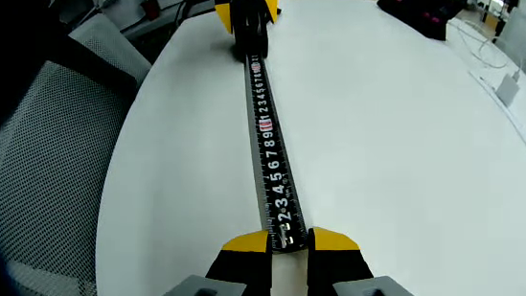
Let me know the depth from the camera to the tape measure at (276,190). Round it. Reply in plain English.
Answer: From the viewpoint of this photo, the tape measure at (276,190) is 0.14 metres away.
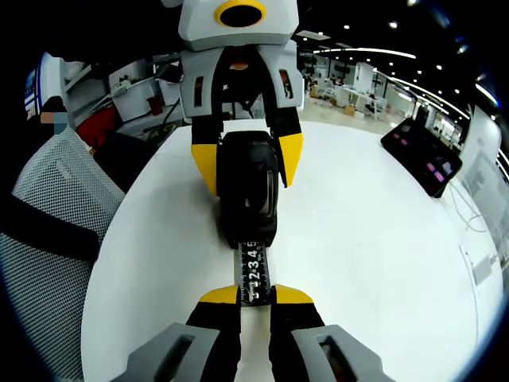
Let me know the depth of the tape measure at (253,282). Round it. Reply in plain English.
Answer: From the viewpoint of this photo, the tape measure at (253,282) is 0.12 metres away.
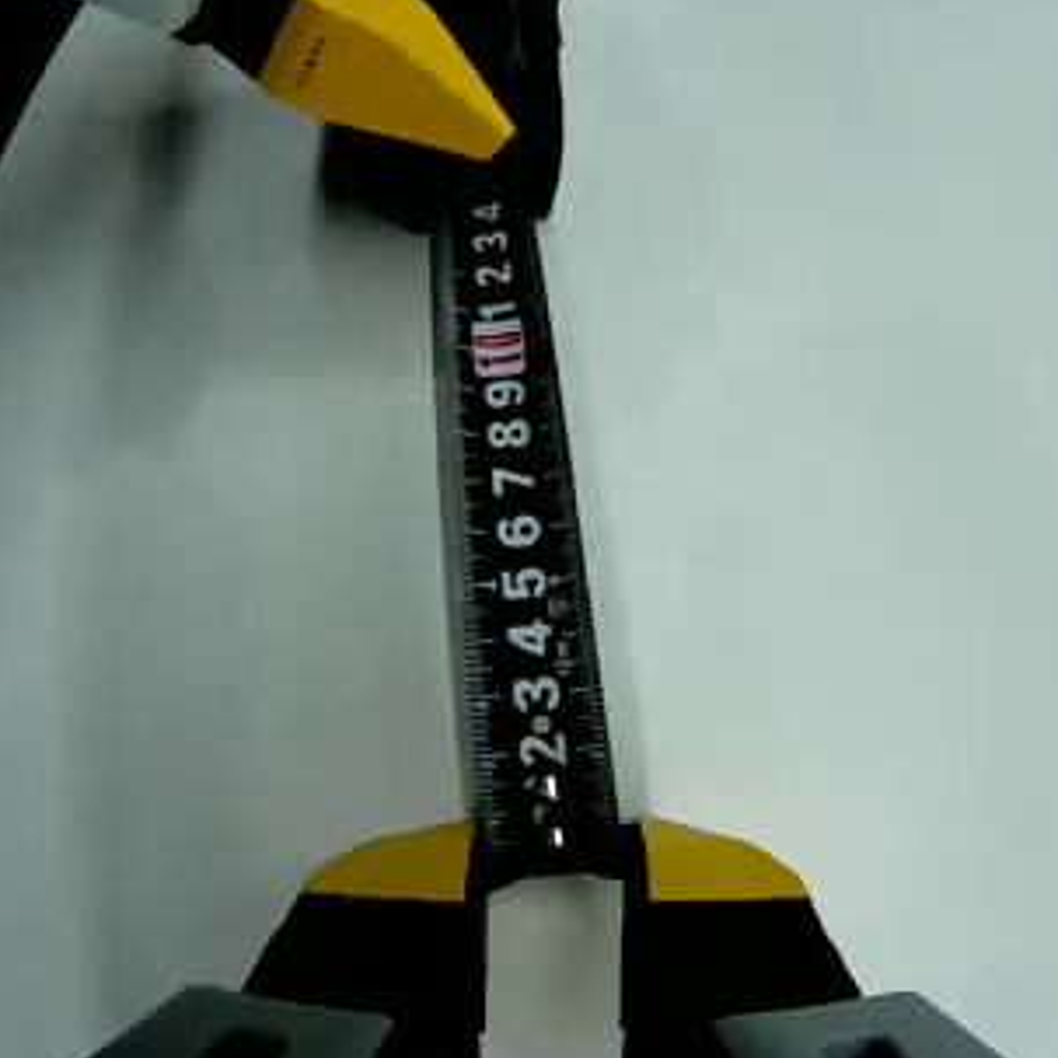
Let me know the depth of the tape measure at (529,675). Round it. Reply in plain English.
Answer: From the viewpoint of this photo, the tape measure at (529,675) is 0.12 metres away.
